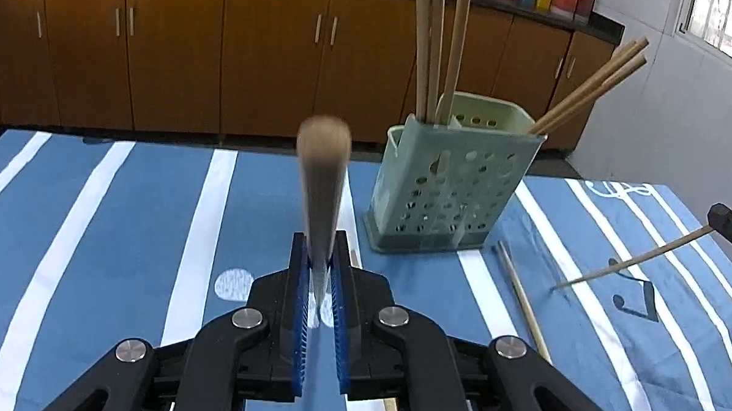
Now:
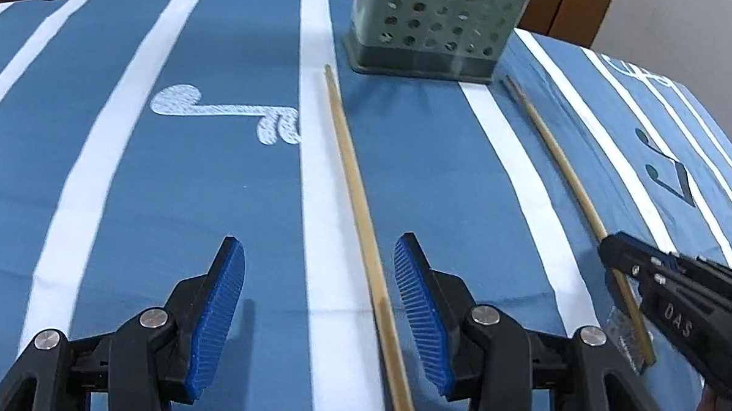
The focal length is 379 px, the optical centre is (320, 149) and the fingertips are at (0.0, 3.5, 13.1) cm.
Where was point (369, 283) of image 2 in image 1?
out of view
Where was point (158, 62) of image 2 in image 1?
[211, 241]
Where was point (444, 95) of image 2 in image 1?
[444, 268]
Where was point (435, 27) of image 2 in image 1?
[440, 217]
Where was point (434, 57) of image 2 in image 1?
[438, 237]
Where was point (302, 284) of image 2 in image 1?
out of view
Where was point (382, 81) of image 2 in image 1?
[395, 260]
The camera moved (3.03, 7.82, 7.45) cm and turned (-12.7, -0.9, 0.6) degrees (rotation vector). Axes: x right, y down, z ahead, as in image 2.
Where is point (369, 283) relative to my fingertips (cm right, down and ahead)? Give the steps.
Match in image 1: out of view, so can't triangulate
Estimated depth ≈ 16.5 cm
Right of the camera ≈ 2.2 cm
Down from the camera ≈ 6.2 cm
From the fingertips = (right, down, depth) − fingertips = (2.2, 6.2, 16.5) − (0.0, 3.5, 13.1) = (2.2, 2.7, 3.4) cm
If I closed now, would that point be between the fingertips? no
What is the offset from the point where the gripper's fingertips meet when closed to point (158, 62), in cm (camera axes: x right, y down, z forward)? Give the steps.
Match in image 1: (211, 241)
Lens distortion: too large to triangulate
Estimated depth ≈ 26.6 cm
Right of the camera ≈ -12.4 cm
Down from the camera ≈ -6.6 cm
From the fingertips = (right, down, depth) − fingertips = (-12.4, -6.6, 26.6) − (0.0, 3.5, 13.1) = (-12.4, -10.1, 13.5) cm
If I closed now, would that point be between the fingertips? no
